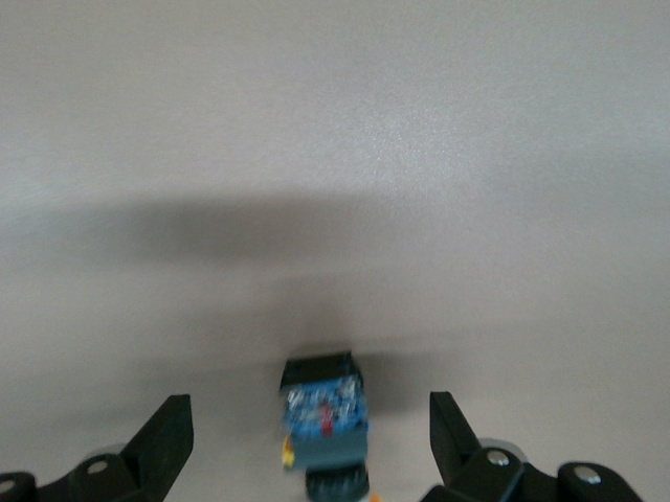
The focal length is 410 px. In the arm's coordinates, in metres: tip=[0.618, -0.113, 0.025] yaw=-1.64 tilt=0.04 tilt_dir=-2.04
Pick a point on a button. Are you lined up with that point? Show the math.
Button: pixel (325, 418)
Where the gripper would land: (310, 399)
Error right in the image ~ 0.006 m
Error up in the image ~ -0.008 m
Image right, in the arm's axes = (cos(yaw), sin(yaw)) = (cos(-1.64), sin(-1.64)) = (-0.069, -0.998)
Image up, in the arm's axes = (-sin(yaw), cos(yaw)) = (0.998, -0.069)
Move = error right * image right + error up * image up = 0.006 * (-0.069, -0.998) + (-0.008) * (0.998, -0.069) = (-0.008, -0.005) m
New position = tip + move = (0.618, -0.113) + (-0.008, -0.005) = (0.610, -0.118) m
Distance to move = sqrt((-0.008)**2 + (-0.005)**2) = 0.009 m
Lined up (within 0.02 m)? 0.009 < 0.02, so yes
